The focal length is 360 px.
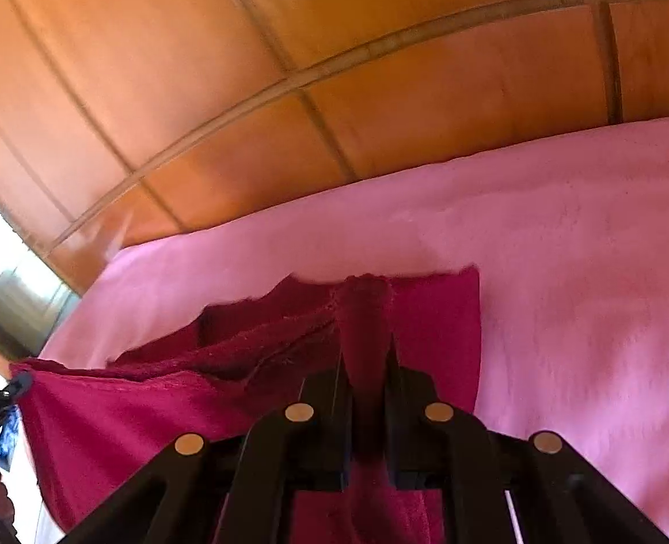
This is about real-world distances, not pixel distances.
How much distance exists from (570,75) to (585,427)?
0.33 metres

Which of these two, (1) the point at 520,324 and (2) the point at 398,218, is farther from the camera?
(2) the point at 398,218

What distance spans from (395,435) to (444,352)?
0.14 metres

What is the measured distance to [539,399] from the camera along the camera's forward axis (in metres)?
0.16

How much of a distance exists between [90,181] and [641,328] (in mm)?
878

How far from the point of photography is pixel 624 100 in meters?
0.25

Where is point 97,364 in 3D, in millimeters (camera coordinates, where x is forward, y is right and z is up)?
(481, -398, -157)

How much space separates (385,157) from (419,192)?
87 mm

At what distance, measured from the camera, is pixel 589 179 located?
0.810ft

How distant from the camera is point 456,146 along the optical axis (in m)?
0.38

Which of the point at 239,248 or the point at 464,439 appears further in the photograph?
the point at 239,248

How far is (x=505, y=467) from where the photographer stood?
0.06 meters

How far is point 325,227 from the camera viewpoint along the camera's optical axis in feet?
1.31

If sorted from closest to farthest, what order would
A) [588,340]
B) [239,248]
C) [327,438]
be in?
[327,438]
[588,340]
[239,248]

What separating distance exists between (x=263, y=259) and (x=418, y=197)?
19.4 centimetres

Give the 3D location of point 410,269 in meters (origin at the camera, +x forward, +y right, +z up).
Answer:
(0.290, 0.063, 0.002)

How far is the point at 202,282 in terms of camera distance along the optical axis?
0.47 metres

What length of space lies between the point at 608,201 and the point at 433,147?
219 mm

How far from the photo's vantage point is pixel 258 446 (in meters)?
0.07

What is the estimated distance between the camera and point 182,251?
1.867 ft

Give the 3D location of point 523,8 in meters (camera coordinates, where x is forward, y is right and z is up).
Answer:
(0.225, 0.170, 0.243)

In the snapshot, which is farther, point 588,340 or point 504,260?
point 504,260

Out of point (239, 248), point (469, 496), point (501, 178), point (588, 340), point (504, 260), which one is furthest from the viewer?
point (239, 248)
